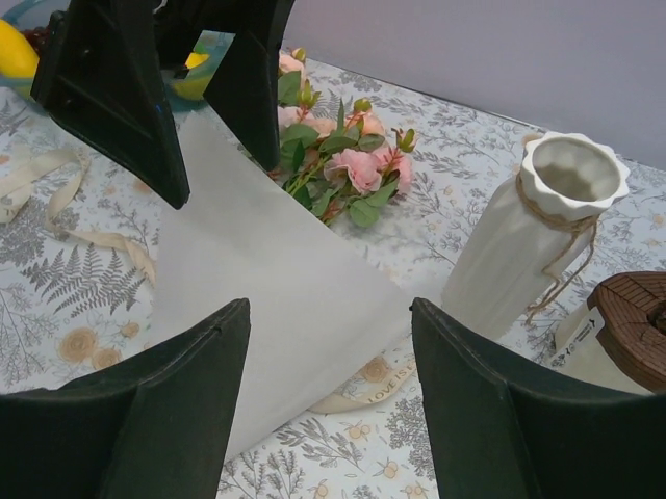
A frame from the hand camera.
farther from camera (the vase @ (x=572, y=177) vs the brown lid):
brown lid
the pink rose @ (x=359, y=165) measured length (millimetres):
69
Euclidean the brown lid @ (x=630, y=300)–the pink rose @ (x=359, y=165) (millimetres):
313
